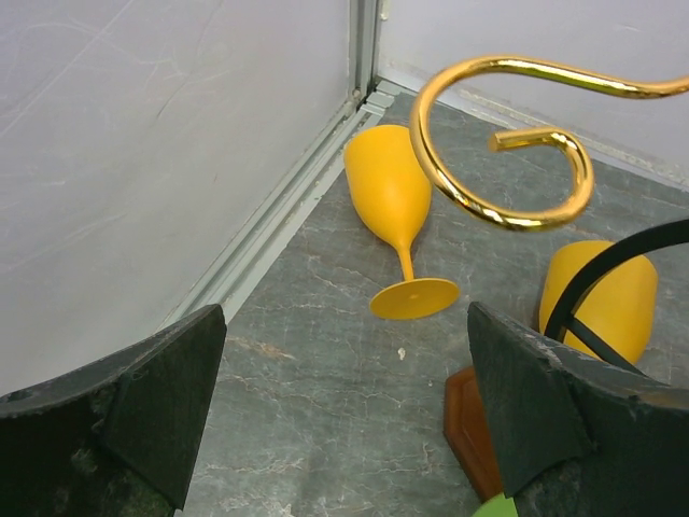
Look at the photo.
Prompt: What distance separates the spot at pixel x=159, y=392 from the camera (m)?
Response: Close to 0.097 m.

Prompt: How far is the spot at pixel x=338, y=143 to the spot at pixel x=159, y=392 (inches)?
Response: Looks like 18.1 in.

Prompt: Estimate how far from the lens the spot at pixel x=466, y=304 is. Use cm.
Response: Roughly 39.1 cm.

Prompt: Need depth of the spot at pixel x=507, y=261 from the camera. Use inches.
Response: 16.4 in, roughly.

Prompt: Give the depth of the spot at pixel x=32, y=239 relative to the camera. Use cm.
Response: Depth: 26.3 cm.

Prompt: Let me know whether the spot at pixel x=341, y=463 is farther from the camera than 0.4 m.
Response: No.

